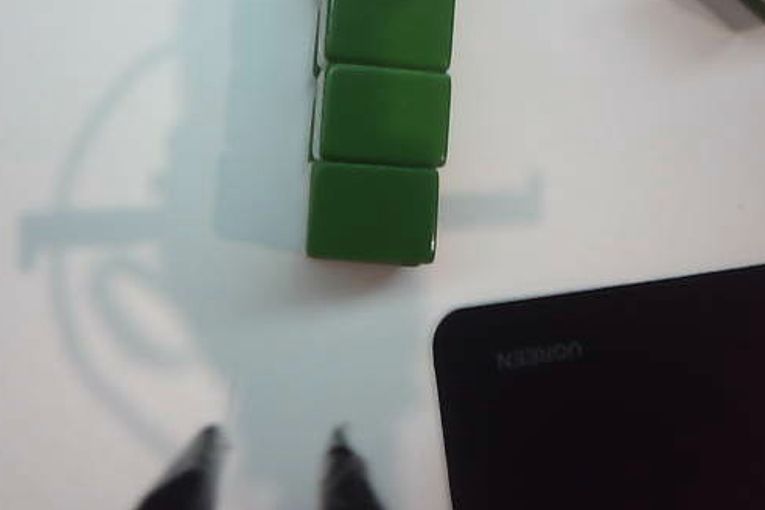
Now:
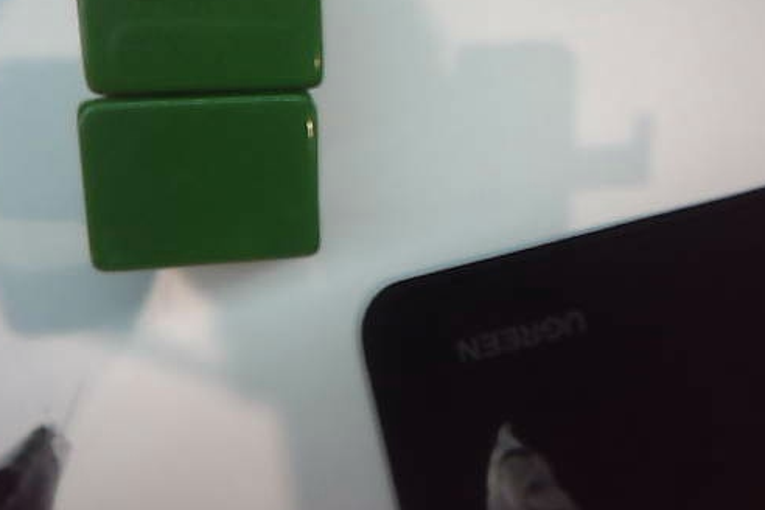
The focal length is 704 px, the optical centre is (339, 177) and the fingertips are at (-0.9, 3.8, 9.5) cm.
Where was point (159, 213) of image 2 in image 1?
[348, 228]
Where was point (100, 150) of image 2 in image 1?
[323, 188]
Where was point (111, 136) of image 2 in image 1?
[331, 181]
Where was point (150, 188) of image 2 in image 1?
[346, 213]
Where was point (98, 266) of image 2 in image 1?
[310, 255]
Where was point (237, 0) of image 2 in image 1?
[406, 116]
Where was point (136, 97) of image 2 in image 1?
[347, 161]
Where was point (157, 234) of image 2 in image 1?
[345, 240]
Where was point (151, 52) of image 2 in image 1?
[359, 138]
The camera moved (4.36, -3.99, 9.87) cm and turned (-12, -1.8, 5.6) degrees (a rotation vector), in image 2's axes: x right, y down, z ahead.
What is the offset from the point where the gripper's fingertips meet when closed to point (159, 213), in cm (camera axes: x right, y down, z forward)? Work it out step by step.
Match in image 1: (348, 228)
Lens distortion: small
With the camera's turn undone = (348, 228) rotated by (12, 1.8, -5.6) degrees = (368, 78)
Disparity in x = 368 - 159 = 209 px
Pixels from centre = 368 - 339 = 29 px
Depth = (focal length * move right - pixels from centre * move ahead) / disparity = (704 * 4.36 - 29 * 9.87) / 209 = (3069.44 - 286.23) / 209 = 2783.21 / 209 = 13.3 cm
Right of the camera = (x - centre x) * depth / focal length = (159 - 339) * 13.3 / 704 = -3.4 cm
Down from the camera = (y - centre y) * depth / focal length = (213 - 177) * 13.3 / 704 = 0.7 cm
Offset = (right, down, depth) - fingertips = (-3.4, 0.7, 13.3) - (-0.9, 3.8, 9.5) = (-2.5, -3.1, 3.8) cm
Between the fingers? no
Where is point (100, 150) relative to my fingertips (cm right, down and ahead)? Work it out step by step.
Match in image 1: (323, 188)
Lens distortion: small
With the camera's turn undone = (323, 188) rotated by (12, 1.8, -5.6) degrees = (339, 40)
Disparity in x = 339 - 100 = 239 px
Pixels from centre = 339 - 339 = 0 px
Depth = (focal length * move right - pixels from centre * move ahead) / disparity = (704 * 4.36 - 0 * 9.87) / 239 = (3069.44 - 0) / 239 = 3069.44 / 239 = 12.8 cm
Right of the camera = (x - centre x) * depth / focal length = (100 - 339) * 12.8 / 704 = -4.3 cm
Down from the camera = (y - centre y) * depth / focal length = (150 - 177) * 12.8 / 704 = -0.5 cm
Offset = (right, down, depth) - fingertips = (-4.3, -0.5, 12.8) - (-0.9, 3.8, 9.5) = (-3.4, -4.3, 3.3) cm
Between the fingers? no
